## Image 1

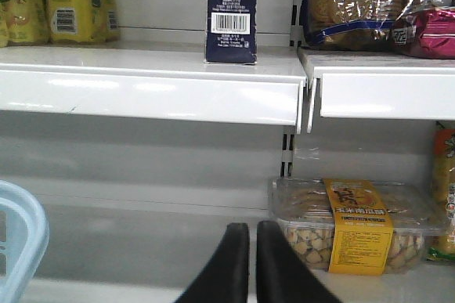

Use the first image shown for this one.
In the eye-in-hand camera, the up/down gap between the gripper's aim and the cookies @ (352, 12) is 2.4 inches up.
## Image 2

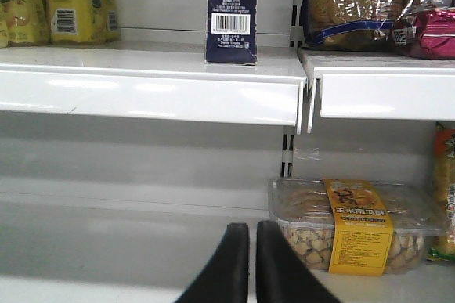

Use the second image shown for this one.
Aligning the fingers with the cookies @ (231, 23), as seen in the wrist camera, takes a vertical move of 2.2 inches up.
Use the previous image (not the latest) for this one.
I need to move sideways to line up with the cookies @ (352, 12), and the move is 5.0 inches right.
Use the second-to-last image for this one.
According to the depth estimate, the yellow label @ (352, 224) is 19.4 inches from the camera.
